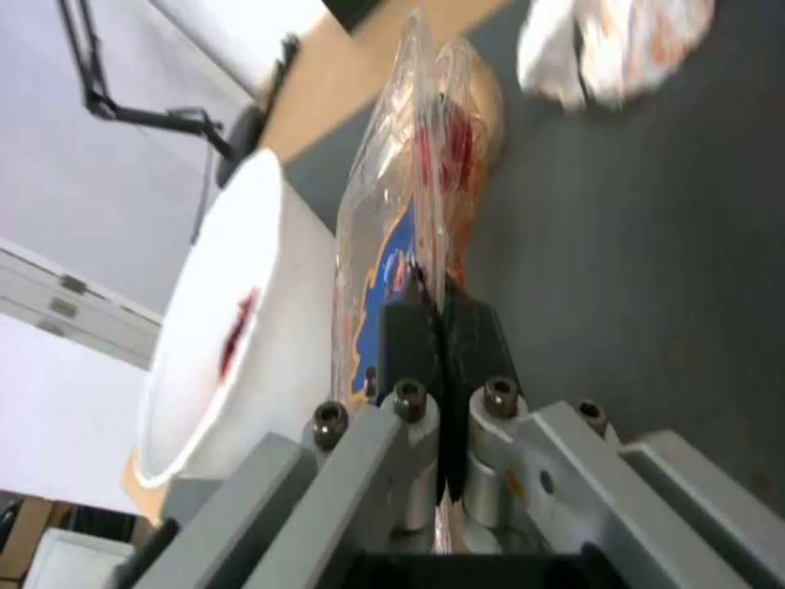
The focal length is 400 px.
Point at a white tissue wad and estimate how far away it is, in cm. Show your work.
Position in the image: (639, 42)
Endpoints: (518, 54), (687, 54)
Span in the image = 687 - 518 = 169 px
True span ~ 8.5 cm
Distance from the camera = focal length * true span / span in the image = 400 * 8.5 / 169 = 20.1 cm
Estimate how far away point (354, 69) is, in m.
0.54
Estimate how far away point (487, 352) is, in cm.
10.7
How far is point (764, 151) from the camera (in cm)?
17.5
